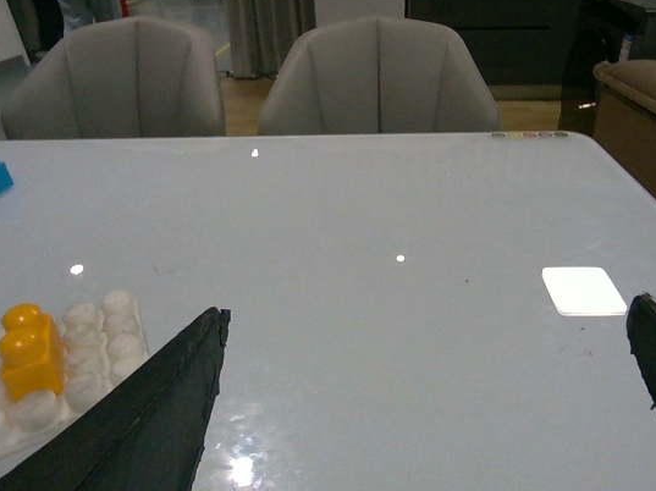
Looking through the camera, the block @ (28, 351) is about 0.359 metres away.
